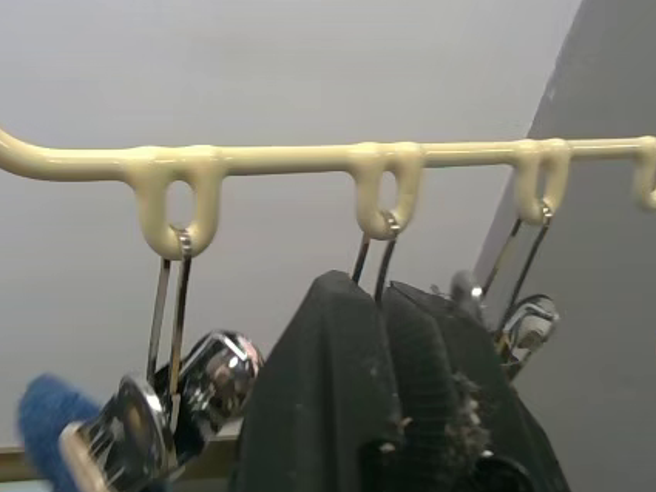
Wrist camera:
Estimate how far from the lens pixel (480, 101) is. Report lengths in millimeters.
830 mm or so.
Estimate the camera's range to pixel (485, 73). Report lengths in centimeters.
81.4 cm, roughly.
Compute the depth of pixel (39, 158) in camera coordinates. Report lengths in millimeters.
Depth: 103 mm.
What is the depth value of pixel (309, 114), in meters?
The depth is 0.760 m.
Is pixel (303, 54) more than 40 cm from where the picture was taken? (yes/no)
Yes
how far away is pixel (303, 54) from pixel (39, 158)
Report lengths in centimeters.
65.4 cm
